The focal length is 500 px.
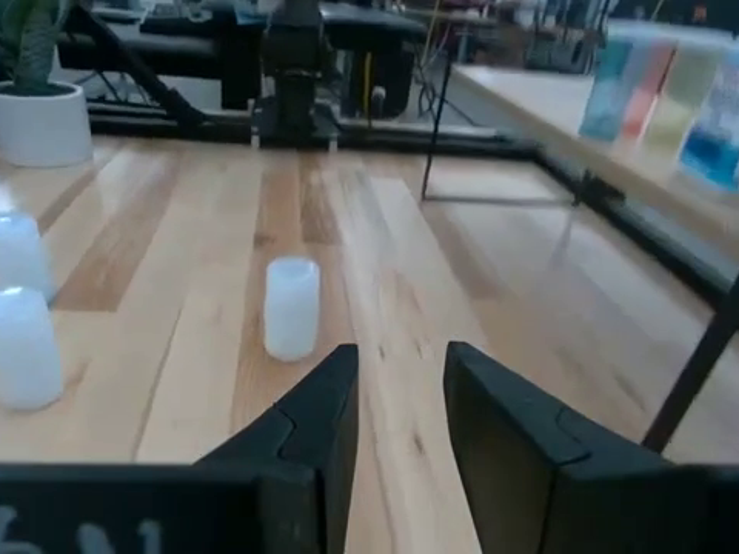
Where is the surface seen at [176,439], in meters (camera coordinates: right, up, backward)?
(-0.102, -0.085, -0.259)

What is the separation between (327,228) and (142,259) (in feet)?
0.572

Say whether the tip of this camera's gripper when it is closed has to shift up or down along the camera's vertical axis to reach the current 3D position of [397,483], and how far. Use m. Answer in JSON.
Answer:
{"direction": "down", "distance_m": 0.085}

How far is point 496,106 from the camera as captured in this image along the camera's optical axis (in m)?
0.400

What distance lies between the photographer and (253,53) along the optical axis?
0.918 meters

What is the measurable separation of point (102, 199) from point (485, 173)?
0.482m

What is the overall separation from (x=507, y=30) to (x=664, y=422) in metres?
3.139

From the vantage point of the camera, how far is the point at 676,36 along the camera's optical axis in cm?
29.7

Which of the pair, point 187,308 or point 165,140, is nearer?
point 187,308

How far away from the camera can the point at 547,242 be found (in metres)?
0.526

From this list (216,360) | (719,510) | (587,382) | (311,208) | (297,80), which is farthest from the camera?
(297,80)

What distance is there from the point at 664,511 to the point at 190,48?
44.82 inches

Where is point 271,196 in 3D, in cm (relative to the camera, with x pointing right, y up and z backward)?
(-10.9, 8.9, -55.1)

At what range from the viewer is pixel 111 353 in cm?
30.9

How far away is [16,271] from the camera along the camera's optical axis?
0.317 metres

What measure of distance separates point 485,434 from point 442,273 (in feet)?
1.216

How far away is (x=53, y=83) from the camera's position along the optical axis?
0.562 meters

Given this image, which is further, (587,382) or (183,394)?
(587,382)

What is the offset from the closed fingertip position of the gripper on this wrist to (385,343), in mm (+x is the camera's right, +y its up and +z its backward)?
(4, -27, -240)

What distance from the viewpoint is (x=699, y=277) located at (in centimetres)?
47.5

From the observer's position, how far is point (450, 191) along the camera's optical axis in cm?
62.1

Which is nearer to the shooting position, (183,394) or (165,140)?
(183,394)

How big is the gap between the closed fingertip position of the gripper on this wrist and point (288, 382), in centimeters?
20.9

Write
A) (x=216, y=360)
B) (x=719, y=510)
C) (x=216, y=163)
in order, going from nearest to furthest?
1. (x=719, y=510)
2. (x=216, y=360)
3. (x=216, y=163)

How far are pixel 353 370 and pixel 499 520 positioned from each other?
34 mm

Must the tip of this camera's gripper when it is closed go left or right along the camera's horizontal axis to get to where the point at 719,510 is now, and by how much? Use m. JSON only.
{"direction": "right", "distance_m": 0.018}

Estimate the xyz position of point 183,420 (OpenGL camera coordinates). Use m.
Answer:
(-0.102, -0.079, -0.269)
